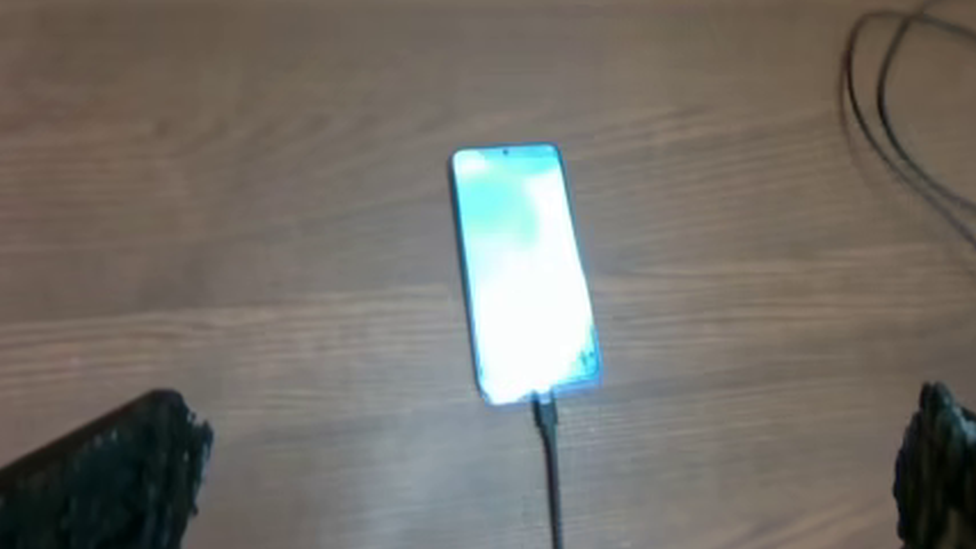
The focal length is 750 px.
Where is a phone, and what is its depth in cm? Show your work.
Position in the image: (529, 305)
Edges: (508, 146), (542, 395)
Span in the image = sqrt((542 - 508)**2 + (395 - 146)**2) = 251 px
True span ~ 16.1 cm
Distance from the camera = focal length * true span / span in the image = 750 * 16.1 / 251 = 48.1 cm
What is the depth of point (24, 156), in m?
0.432
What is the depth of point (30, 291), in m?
0.405
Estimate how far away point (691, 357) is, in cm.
47.9
